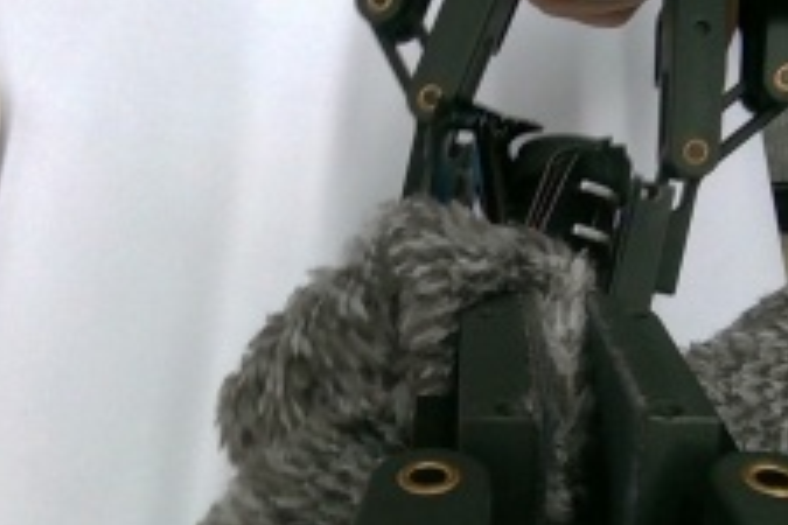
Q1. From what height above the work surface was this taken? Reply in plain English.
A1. It's 9.9 in up.

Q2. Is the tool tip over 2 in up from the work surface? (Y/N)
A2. Y

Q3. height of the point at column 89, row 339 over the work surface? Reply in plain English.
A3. It's 0.0 in up.

